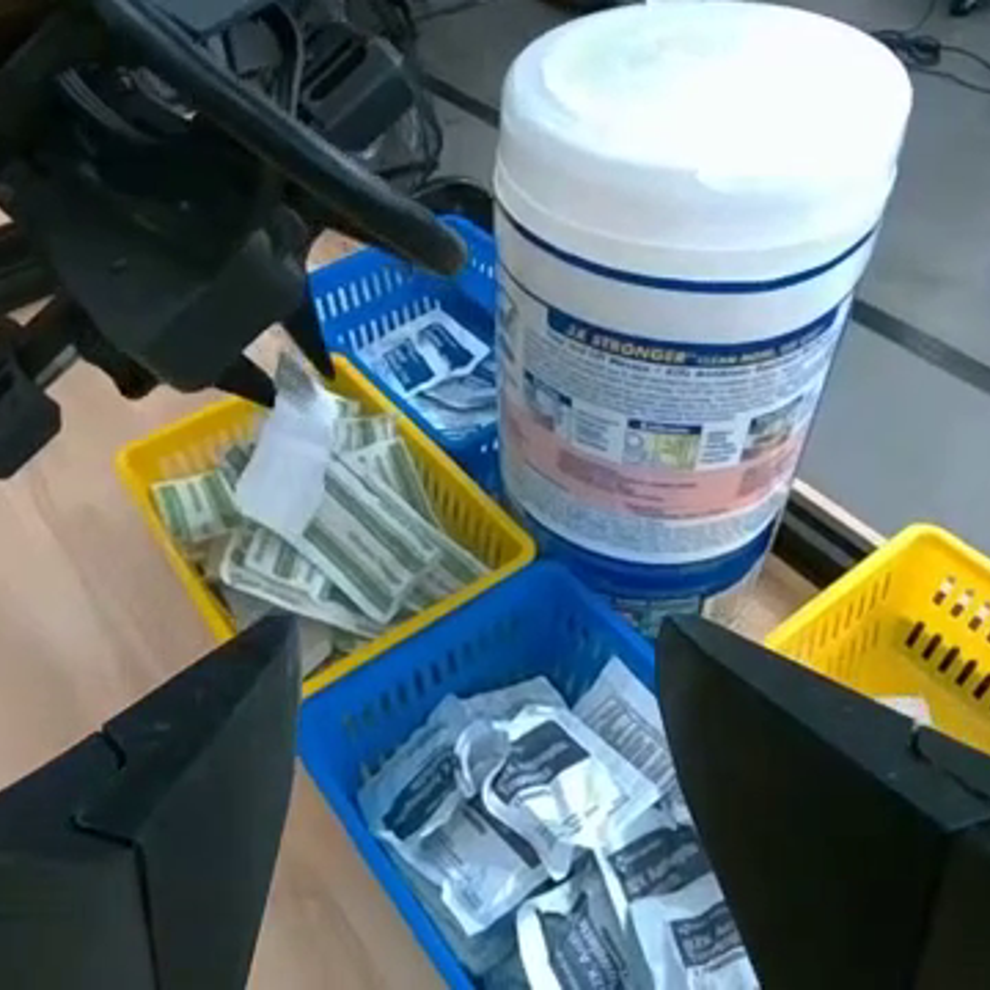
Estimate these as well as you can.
In the gripper frame, what is the left/right and up/down move toward the white packet at column 686, row 933?
6.7 cm to the right, 14.7 cm down.
tool tip to the blue bin at column 540, row 628, distance please
Approximately 22.4 cm.
With 7.3 cm more along my pointing direction, would I still be short of the white packet at column 686, row 933? Write 1 for yes and 0 for no.
1
